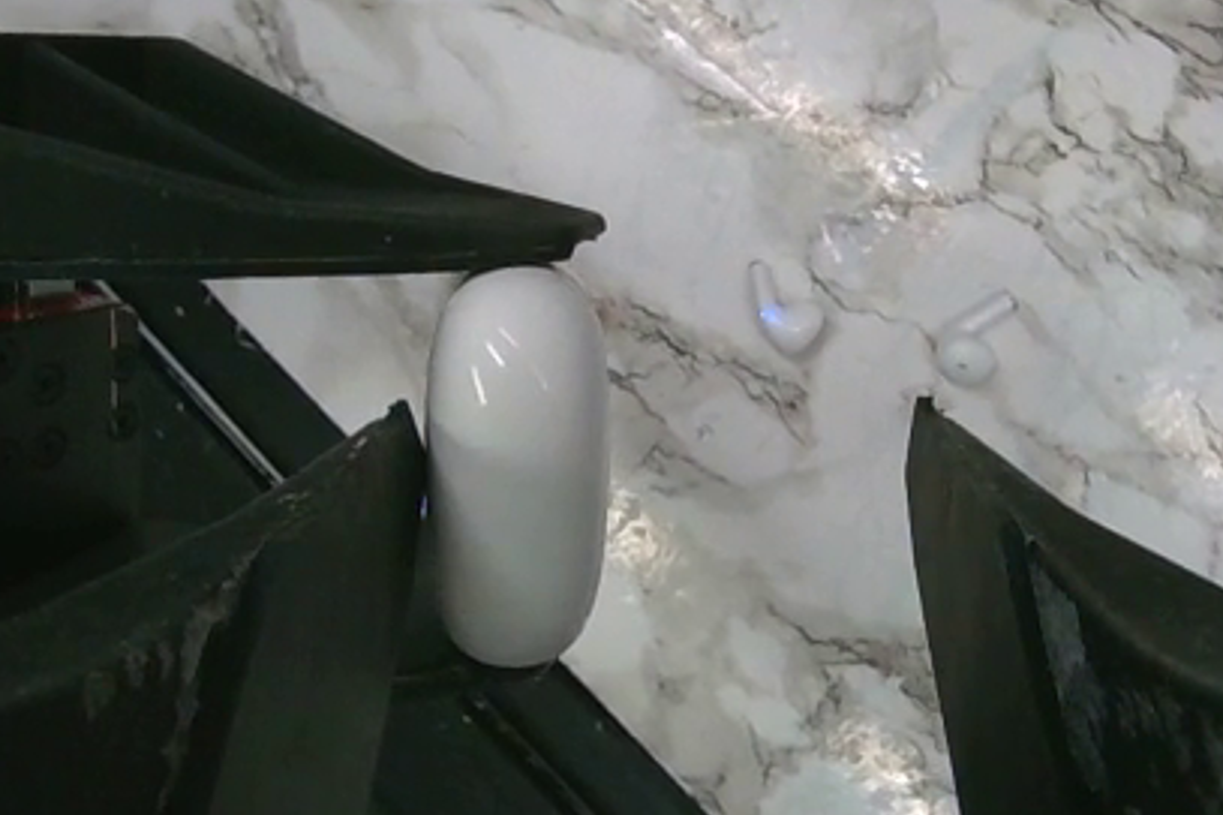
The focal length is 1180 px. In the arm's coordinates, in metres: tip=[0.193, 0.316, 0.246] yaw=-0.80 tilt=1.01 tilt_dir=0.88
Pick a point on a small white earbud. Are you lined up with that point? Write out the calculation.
Small white earbud: at (966, 362)
Going straight down, the gripper lands at: (817, 443)
Error right in the image ≈ 0.048 m
Error up in the image ≈ 0.025 m
Image right, in the arm's axes = (cos(yaw), sin(yaw)) = (cos(-0.80), sin(-0.80)) = (0.697, -0.717)
Image up, in the arm's axes = (-sin(yaw), cos(yaw)) = (0.717, 0.697)
Move = error right × image right + error up × image up = 0.048 × (0.697, -0.717) + 0.025 × (0.717, 0.697) = (0.051, -0.017) m
New position = tip + move = (0.193, 0.316) + (0.051, -0.017) = (0.244, 0.299) m
Length of the move = √(0.051² + (-0.017)²) = 0.054 m
Lined up (within 0.02 m)? 0.054 ≥ 0.02, so no
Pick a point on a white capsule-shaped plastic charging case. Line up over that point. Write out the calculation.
White capsule-shaped plastic charging case: at (518, 383)
Going straight down, the gripper lands at: (817, 443)
Error right in the image ≈ -0.016 m
Error up in the image ≈ 0.007 m
Image right, in the arm's axes = (cos(yaw), sin(yaw)) = (cos(-0.80), sin(-0.80)) = (0.697, -0.717)
Image up, in the arm's axes = (-sin(yaw), cos(yaw)) = (0.717, 0.697)
Move = error right × image right + error up × image up = -0.016 × (0.697, -0.717) + 0.007 × (0.717, 0.697) = (-0.006, 0.016) m
New position = tip + move = (0.193, 0.316) + (-0.006, 0.016) = (0.187, 0.332) m
Length of the move = √((-0.006)² + 0.016²) = 0.017 m
Lined up already (within 0.02 m)? 0.017 < 0.02, so yes
